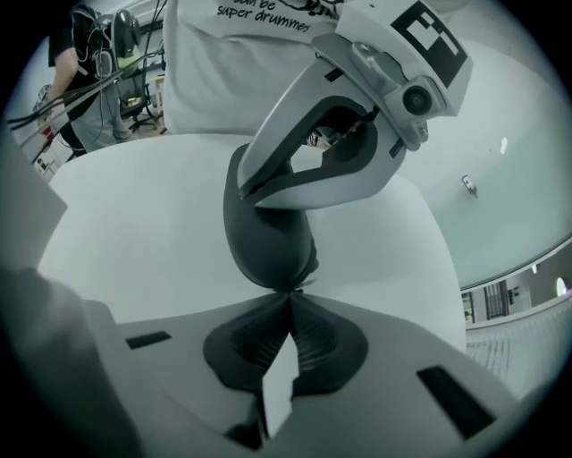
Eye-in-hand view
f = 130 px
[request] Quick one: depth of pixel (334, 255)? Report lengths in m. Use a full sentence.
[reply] From where the picture was taken, pixel (334, 255) is about 0.15 meters away.
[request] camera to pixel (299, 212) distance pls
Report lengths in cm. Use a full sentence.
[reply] From the viewpoint of this photo, pixel (299, 212) is 11 centimeters away.
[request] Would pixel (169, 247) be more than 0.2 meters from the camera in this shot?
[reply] no
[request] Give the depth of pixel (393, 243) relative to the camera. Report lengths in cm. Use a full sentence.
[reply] The camera sees pixel (393, 243) at a depth of 19 centimeters.
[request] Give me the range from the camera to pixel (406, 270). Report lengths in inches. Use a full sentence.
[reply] In camera coordinates, pixel (406, 270) has a depth of 7 inches.
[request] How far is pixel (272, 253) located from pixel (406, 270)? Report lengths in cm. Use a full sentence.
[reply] The estimated distance from pixel (406, 270) to pixel (272, 253) is 22 centimeters.
